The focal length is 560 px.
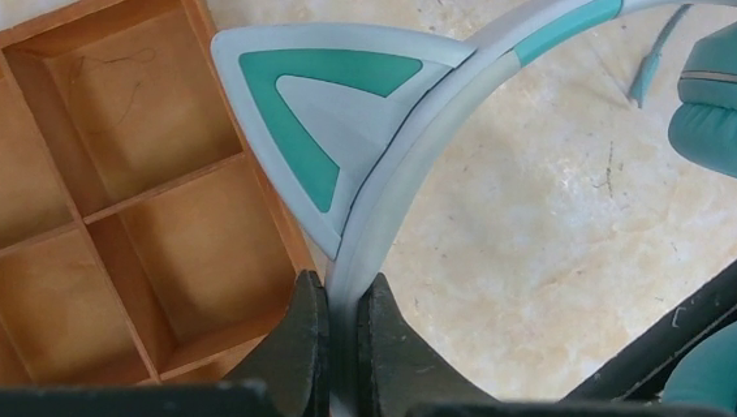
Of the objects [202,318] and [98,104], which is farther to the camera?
[202,318]

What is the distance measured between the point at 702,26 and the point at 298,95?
302mm

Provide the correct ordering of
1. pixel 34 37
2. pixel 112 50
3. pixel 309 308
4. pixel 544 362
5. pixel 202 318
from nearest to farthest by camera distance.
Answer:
pixel 309 308 → pixel 34 37 → pixel 112 50 → pixel 202 318 → pixel 544 362

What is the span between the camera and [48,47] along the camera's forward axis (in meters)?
0.265

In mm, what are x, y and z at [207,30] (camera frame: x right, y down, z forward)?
(-71, -79, 247)

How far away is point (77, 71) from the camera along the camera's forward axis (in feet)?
0.931

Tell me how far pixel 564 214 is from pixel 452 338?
9.7cm

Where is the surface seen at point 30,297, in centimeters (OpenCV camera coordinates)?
(-18.4, 4.8, 29.7)

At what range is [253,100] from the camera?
114mm

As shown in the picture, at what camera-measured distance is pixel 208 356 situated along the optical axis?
26.8 cm

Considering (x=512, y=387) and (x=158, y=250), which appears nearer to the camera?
(x=158, y=250)

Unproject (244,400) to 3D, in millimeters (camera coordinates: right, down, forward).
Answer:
(-8, 12, 33)

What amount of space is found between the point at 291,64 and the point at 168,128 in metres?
0.202

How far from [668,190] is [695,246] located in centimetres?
4.0

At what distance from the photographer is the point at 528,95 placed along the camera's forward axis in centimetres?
31.7

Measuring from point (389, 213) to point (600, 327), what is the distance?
27.2cm

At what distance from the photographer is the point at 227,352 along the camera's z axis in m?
0.269

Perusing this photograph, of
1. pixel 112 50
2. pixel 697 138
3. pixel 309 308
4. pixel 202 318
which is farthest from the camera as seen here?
pixel 202 318

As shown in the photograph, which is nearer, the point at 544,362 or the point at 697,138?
the point at 697,138

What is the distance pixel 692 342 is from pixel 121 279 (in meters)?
0.338

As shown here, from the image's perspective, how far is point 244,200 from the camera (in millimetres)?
303

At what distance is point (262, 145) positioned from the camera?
0.117 metres

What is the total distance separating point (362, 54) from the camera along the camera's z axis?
11.2cm
